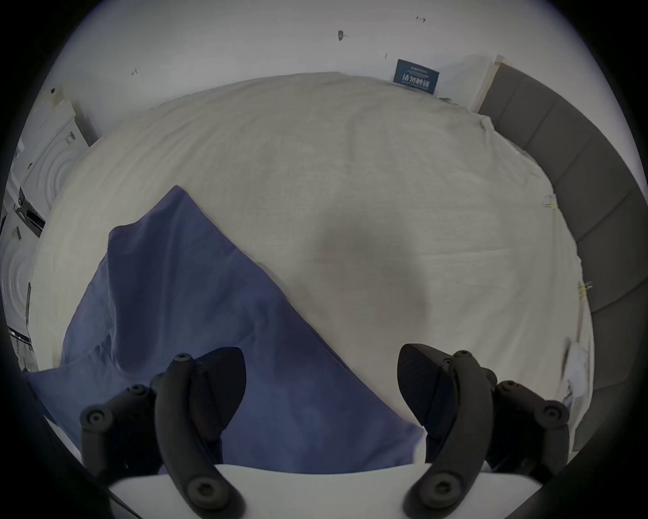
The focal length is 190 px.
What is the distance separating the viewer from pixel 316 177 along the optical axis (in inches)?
7.46

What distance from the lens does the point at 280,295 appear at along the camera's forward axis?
134mm

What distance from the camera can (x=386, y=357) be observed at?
0.123m

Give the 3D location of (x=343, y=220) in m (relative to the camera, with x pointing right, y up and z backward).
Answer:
(0.017, 0.036, -0.168)

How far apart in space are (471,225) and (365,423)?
0.714 feet

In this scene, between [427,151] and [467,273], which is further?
[427,151]

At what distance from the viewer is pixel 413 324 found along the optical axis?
132mm

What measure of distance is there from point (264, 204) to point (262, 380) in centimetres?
14.9

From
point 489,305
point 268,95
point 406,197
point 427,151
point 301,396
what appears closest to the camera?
point 301,396

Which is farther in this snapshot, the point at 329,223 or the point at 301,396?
the point at 329,223

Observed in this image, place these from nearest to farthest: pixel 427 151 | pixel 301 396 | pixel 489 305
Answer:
1. pixel 301 396
2. pixel 489 305
3. pixel 427 151

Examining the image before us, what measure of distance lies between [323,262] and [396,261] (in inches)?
2.39

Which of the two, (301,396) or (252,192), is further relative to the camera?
(252,192)

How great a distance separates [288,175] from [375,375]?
0.201m

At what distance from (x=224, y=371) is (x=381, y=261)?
134mm

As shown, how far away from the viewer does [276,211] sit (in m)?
0.170

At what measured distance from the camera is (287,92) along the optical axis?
329 millimetres

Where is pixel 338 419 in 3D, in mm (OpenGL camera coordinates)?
(10, -110, -103)

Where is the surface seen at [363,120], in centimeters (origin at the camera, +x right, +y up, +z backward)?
(6.5, 23.0, -25.9)

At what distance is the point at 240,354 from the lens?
0.098 metres

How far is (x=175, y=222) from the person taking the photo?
156 mm

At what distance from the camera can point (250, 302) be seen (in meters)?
0.130

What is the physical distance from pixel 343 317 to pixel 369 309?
0.80 inches
